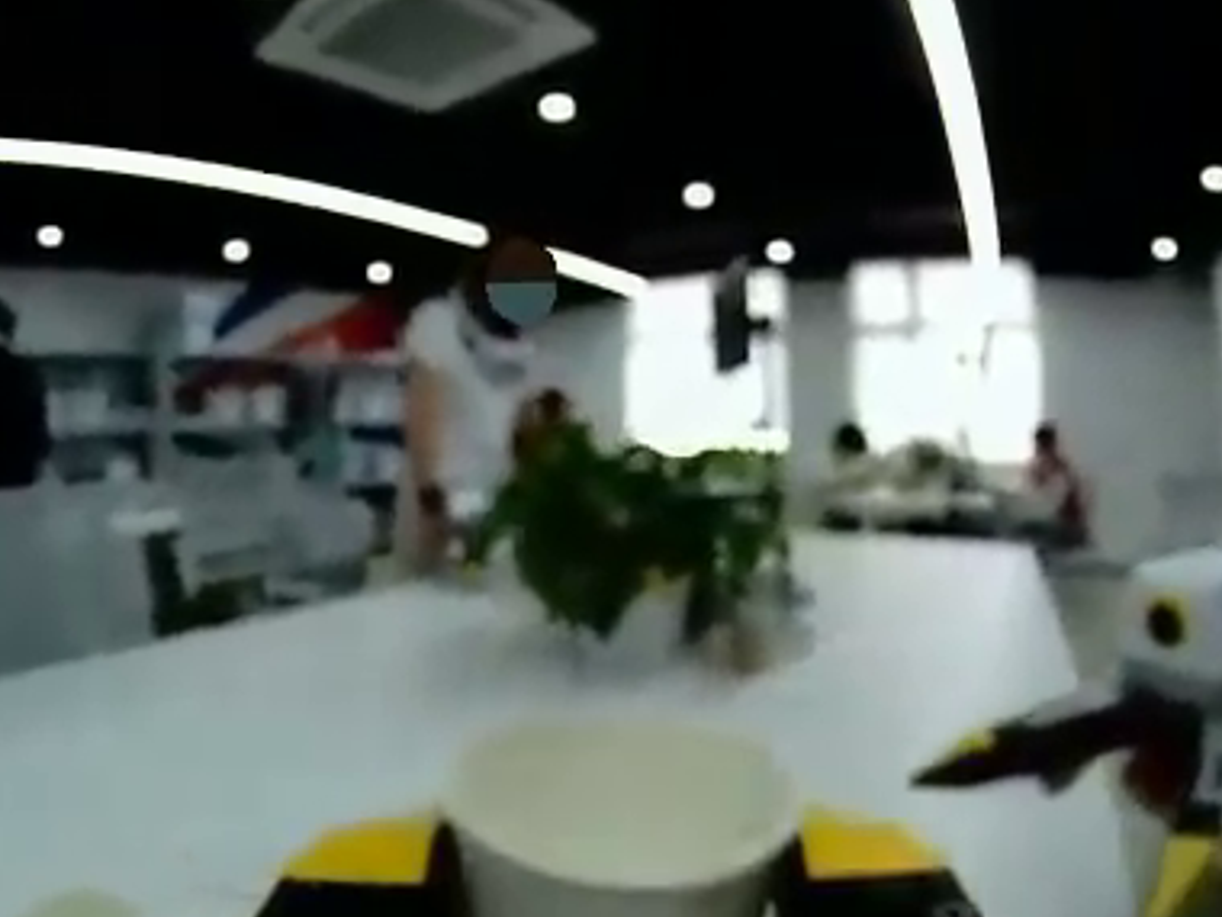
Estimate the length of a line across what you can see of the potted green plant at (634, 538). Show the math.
True size ~ 37.9 cm
Edges: (485, 516), (781, 561)
Apparent size = sqrt((781 - 485)**2 + (561 - 516)**2) = 299 px
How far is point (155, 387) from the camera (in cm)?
423.1
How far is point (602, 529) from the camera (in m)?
0.748
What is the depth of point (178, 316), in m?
4.352
